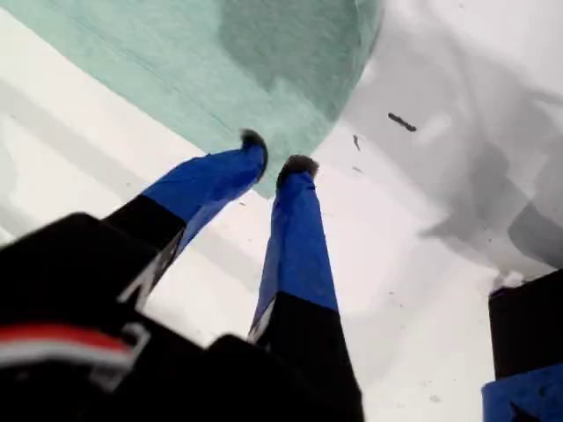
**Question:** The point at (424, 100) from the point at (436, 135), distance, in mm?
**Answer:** 17 millimetres

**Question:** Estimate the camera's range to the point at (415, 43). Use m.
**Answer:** 0.177 metres

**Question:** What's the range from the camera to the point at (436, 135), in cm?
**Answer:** 19.4 centimetres

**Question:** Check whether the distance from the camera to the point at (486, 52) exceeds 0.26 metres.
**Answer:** nope

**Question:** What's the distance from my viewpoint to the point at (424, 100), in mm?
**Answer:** 188 millimetres

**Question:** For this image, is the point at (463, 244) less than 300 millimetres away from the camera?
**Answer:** yep

